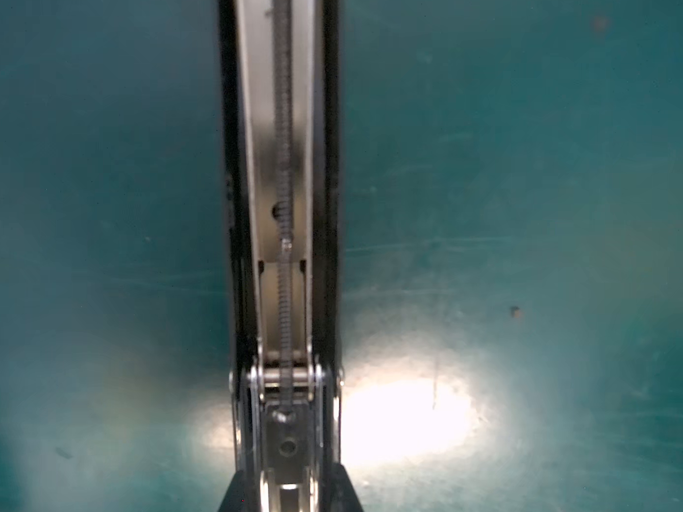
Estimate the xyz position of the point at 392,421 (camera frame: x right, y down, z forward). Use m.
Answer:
(0.016, 0.051, 0.109)

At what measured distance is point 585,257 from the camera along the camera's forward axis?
105 mm

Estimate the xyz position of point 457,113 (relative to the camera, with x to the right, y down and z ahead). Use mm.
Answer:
(28, -33, 92)

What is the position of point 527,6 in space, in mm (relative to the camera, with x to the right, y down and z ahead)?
(42, -54, 89)

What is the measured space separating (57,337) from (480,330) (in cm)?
13.0

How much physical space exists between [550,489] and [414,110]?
125 millimetres

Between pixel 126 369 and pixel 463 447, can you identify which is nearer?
pixel 126 369

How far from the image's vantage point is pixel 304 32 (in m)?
0.081

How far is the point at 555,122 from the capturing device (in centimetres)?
9.5

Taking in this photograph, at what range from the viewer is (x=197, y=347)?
0.095 meters

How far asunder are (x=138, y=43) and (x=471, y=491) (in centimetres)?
16.2

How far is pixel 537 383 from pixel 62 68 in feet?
0.517

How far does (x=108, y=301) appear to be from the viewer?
88 millimetres

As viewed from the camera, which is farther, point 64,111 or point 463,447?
point 463,447

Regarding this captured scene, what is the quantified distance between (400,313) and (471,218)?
31 millimetres

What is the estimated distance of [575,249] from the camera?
0.104 metres

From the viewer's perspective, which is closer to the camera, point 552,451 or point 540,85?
point 540,85

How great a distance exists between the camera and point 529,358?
0.109m

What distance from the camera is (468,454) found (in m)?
0.115

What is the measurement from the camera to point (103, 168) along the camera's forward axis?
81 mm
